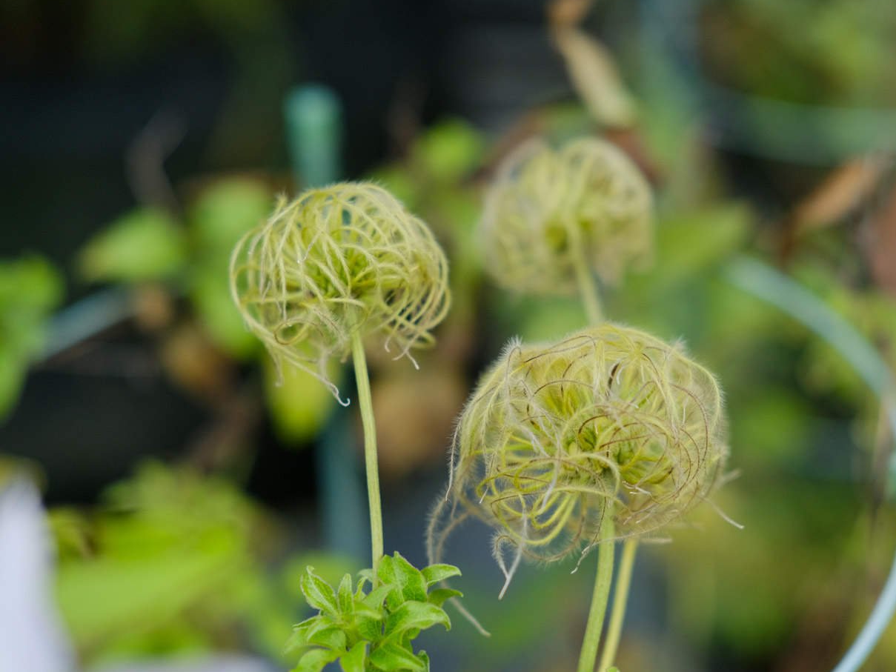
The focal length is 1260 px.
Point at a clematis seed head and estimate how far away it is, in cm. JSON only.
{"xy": [584, 444], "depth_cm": 23.3}
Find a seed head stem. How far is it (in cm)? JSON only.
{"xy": [369, 446], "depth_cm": 22.8}
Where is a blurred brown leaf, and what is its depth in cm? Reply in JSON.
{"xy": [588, 60], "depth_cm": 35.6}
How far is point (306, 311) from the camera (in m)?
0.245
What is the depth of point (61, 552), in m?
0.354
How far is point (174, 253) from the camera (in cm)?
38.9
